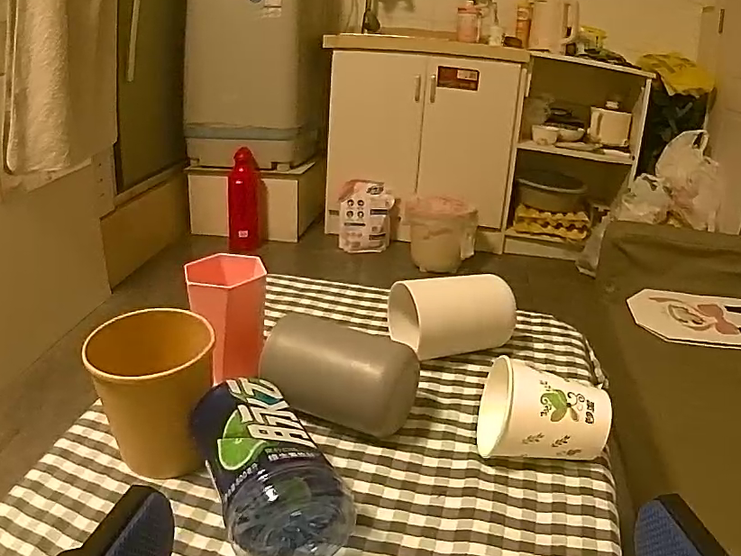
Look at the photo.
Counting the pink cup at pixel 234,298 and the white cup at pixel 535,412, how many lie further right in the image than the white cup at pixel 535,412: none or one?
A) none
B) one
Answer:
A)
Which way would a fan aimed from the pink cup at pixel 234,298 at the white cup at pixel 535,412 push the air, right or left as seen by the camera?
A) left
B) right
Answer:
B)
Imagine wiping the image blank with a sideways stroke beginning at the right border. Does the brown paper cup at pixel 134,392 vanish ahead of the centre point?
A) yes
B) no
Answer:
B)
